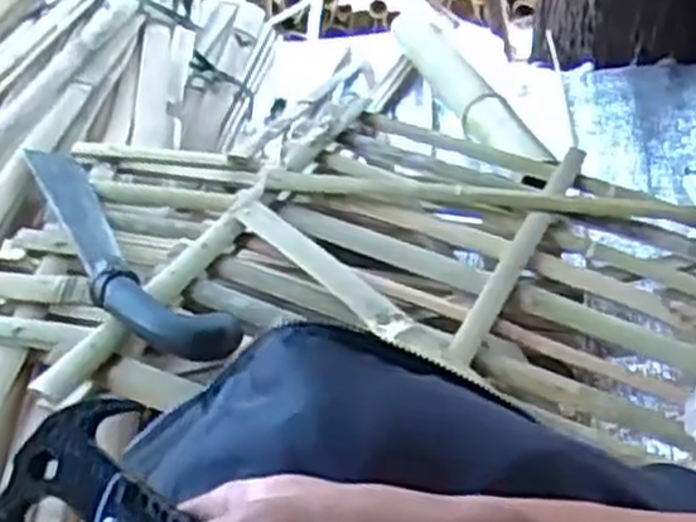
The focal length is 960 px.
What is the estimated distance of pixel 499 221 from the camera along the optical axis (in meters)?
0.919

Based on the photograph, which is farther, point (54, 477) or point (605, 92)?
point (605, 92)

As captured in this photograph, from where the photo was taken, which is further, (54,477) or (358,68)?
(358,68)

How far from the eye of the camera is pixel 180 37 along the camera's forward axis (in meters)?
1.246

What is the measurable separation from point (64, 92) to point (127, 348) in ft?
1.330

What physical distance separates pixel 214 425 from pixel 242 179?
1.801 feet

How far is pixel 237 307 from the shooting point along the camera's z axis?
31.80 inches

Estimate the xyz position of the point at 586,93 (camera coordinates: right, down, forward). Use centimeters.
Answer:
(30.7, -21.5, 120.6)

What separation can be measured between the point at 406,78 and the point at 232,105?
234 millimetres

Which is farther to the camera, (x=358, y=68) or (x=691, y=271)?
(x=358, y=68)

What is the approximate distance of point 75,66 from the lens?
1.103 meters

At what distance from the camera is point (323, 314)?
81.0cm

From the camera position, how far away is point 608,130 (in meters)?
1.143

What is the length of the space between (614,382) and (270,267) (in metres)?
0.308

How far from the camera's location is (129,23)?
1202 mm

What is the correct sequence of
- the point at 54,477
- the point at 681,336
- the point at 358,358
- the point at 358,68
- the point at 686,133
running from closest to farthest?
the point at 54,477
the point at 358,358
the point at 681,336
the point at 686,133
the point at 358,68

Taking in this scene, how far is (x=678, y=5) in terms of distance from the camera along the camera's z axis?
132.8cm

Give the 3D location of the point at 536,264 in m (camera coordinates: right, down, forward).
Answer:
(0.174, 0.003, 0.874)

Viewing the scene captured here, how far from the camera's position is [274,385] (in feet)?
1.488

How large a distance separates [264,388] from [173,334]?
280mm

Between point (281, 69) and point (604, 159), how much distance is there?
509mm

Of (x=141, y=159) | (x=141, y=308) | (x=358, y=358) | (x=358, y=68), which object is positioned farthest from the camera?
(x=358, y=68)

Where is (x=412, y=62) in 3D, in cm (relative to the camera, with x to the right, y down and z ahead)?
(8.8, -26.9, 129.5)
